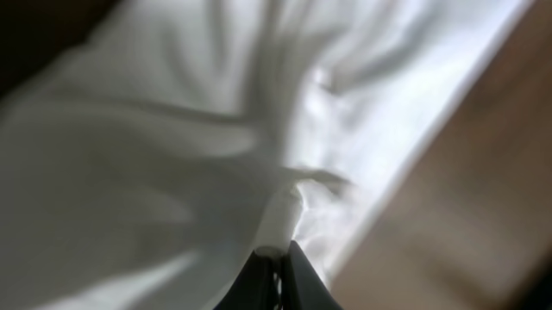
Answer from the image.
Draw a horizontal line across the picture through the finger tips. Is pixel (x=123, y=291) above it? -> No.
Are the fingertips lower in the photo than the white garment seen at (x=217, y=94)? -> Yes.
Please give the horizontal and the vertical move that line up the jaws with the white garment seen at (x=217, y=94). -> Left: 0.024 m, up: 0.044 m.
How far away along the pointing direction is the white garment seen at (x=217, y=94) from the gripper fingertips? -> About 0.044 m.
